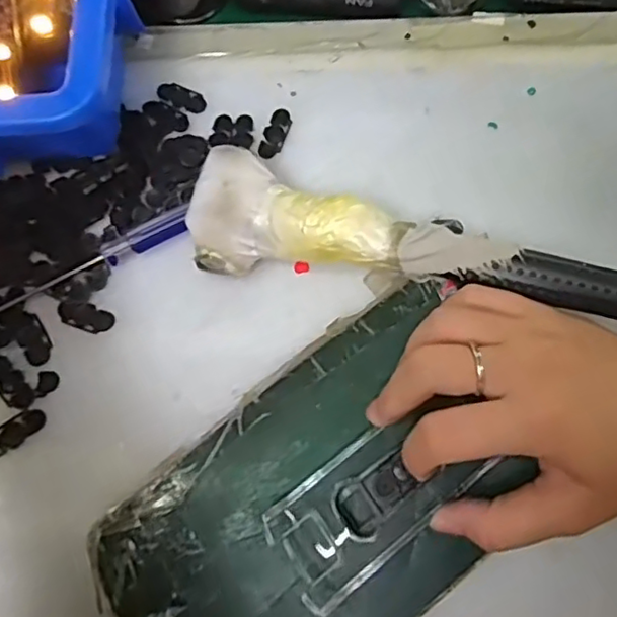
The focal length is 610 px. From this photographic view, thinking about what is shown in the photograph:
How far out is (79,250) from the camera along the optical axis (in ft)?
1.093

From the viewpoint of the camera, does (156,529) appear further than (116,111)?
No

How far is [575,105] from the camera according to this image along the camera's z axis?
0.322 m

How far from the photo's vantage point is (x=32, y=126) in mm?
277

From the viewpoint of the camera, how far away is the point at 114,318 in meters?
0.325

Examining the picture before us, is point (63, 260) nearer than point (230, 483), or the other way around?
point (230, 483)

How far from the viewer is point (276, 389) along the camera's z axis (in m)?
0.288

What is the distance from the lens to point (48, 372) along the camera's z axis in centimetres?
32.4

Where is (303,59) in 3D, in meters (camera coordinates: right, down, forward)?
(-0.003, -0.148, 0.346)

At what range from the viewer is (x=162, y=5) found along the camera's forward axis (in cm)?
37.1

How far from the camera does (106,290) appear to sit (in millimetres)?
328

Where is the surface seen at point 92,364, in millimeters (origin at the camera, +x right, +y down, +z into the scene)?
(-102, 23, 322)

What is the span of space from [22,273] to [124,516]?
134 millimetres

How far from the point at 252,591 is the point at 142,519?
54 mm

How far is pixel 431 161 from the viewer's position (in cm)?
32.4

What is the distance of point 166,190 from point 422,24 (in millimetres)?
181

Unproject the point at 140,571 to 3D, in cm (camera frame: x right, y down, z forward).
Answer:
(-6.5, 10.1, 27.9)

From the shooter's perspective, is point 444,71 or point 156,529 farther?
point 444,71

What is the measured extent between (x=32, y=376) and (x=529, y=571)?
0.245m

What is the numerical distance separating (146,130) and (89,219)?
0.187ft

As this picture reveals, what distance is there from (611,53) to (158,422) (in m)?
0.321
